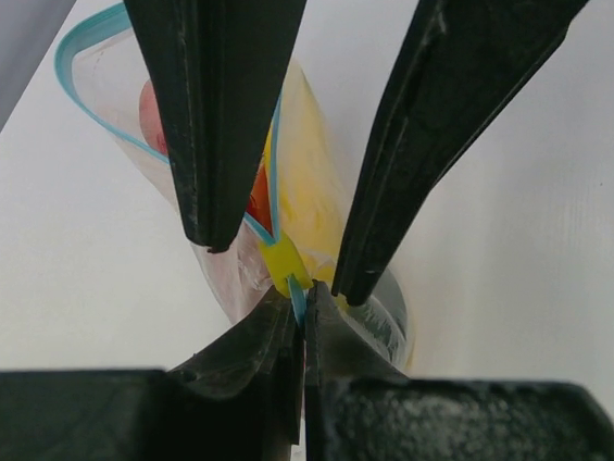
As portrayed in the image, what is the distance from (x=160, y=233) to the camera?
1.495 ft

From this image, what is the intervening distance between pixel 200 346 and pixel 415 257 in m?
0.196

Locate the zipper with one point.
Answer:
[87, 34]

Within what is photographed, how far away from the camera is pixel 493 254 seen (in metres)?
0.376

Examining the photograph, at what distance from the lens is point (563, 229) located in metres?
0.371

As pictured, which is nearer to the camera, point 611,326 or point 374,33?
point 611,326

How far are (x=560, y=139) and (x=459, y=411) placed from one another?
43.7 centimetres

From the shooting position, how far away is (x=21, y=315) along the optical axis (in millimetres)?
453

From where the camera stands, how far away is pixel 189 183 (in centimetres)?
9.5

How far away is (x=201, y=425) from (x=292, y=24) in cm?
8.3

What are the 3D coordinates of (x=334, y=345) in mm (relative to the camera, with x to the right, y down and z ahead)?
(5, 22, 90)

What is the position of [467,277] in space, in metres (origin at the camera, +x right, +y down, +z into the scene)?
(0.129, 0.038, 0.373)

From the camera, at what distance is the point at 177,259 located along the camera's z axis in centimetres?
43.9

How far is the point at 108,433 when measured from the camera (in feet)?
0.103

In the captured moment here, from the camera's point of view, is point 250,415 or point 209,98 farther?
point 209,98

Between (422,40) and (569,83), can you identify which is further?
(569,83)

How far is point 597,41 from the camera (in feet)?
1.430

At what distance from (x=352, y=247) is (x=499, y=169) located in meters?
0.354
